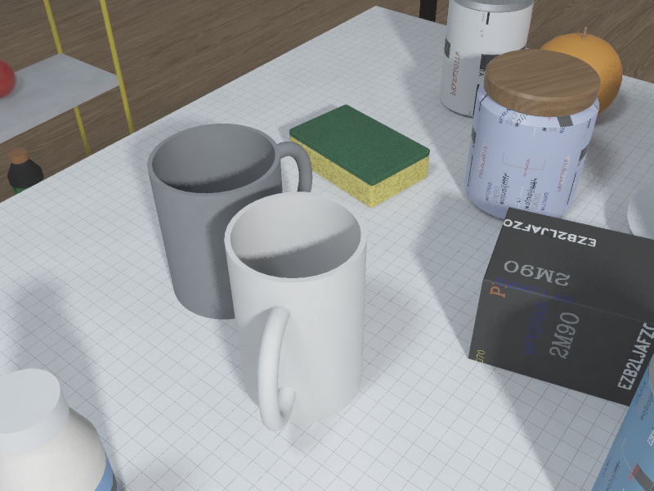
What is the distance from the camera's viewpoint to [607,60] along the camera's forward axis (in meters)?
0.596

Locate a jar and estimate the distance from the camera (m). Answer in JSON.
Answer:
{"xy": [530, 132], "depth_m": 0.473}

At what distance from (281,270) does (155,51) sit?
269.3cm

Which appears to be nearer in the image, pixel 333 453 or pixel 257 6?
pixel 333 453

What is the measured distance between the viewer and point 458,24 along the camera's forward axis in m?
0.607

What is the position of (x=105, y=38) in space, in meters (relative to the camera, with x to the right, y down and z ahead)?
(-0.972, -0.908, 2.987)

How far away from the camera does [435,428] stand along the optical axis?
39.0 centimetres

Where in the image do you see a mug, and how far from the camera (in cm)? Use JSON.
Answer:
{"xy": [211, 213], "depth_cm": 39.9}

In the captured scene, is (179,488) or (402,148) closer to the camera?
(179,488)

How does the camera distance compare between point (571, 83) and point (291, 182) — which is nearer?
point (571, 83)

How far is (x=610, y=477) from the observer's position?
305mm

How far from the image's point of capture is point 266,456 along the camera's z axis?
1.237 ft

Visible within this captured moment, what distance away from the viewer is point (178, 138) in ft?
1.455

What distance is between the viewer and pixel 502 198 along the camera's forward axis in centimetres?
51.5

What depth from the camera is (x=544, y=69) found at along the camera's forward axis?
491 millimetres

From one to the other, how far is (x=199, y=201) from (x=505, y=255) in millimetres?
181

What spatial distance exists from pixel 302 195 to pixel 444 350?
0.466 ft

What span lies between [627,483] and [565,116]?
26.4 centimetres

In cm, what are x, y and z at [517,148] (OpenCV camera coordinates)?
(13.6, -6.9, 48.4)
